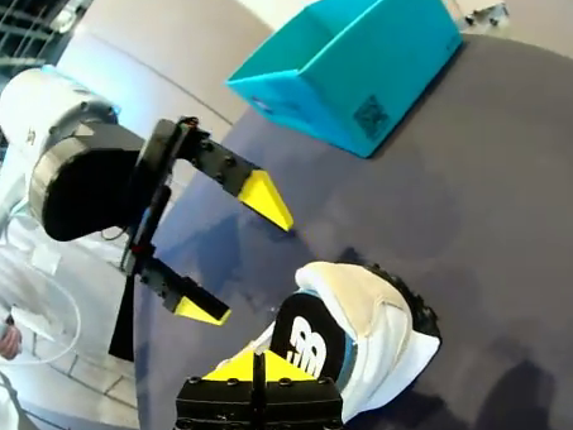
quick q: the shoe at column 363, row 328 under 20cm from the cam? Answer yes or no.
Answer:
Yes.
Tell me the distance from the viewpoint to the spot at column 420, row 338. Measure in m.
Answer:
Roughly 0.153m.
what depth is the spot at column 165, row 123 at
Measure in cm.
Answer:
Roughly 15.4cm.
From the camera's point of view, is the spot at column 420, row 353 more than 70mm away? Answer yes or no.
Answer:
Yes.
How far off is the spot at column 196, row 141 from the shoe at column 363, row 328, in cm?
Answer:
Roughly 14.8cm.
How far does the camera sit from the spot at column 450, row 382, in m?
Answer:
Roughly 0.141m.
